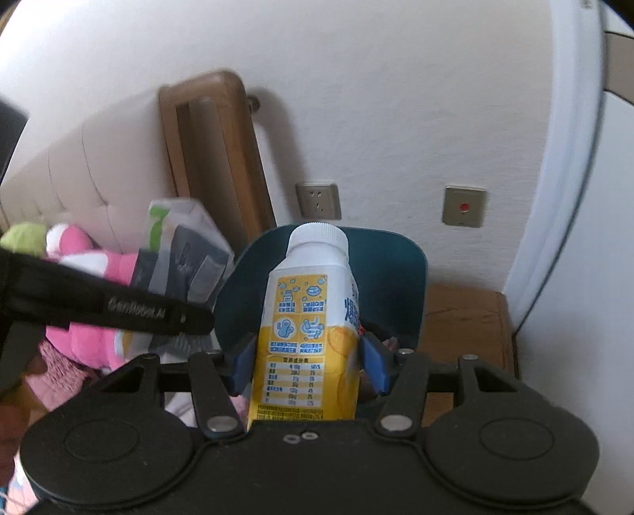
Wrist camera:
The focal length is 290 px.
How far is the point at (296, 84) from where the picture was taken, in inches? About 15.8in
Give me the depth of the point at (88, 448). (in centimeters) About 3.8cm
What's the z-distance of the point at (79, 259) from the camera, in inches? About 21.7in
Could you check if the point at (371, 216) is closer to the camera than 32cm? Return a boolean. False
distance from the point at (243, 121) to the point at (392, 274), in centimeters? About 31.5cm
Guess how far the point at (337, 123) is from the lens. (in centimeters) About 43.7cm
